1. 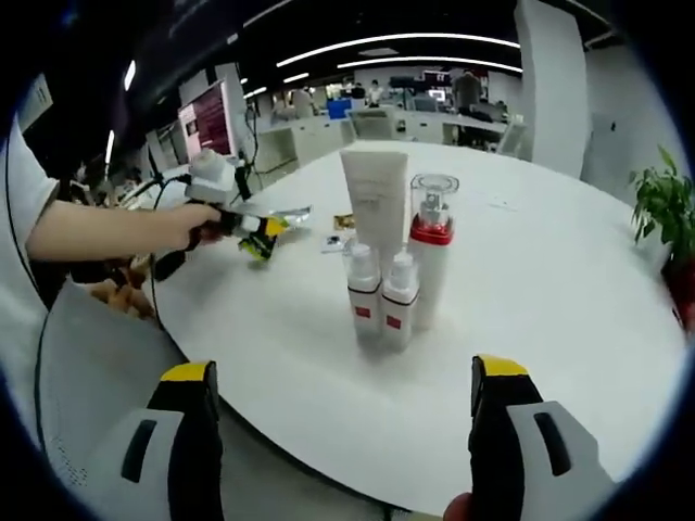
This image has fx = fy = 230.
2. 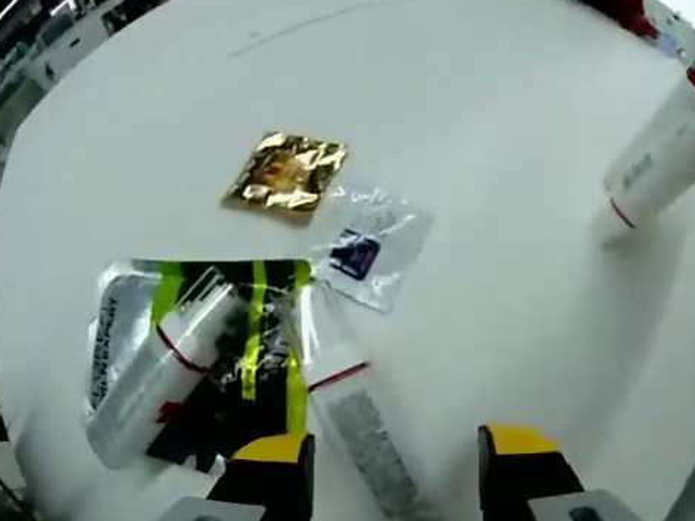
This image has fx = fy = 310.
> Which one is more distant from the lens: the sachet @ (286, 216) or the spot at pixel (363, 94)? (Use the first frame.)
the spot at pixel (363, 94)
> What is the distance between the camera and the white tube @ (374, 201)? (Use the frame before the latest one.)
roughly 19.8 centimeters
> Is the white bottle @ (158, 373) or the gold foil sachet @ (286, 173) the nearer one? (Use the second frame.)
the white bottle
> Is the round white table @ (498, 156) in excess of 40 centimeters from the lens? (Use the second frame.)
no
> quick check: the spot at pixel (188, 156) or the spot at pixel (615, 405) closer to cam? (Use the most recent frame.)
the spot at pixel (615, 405)
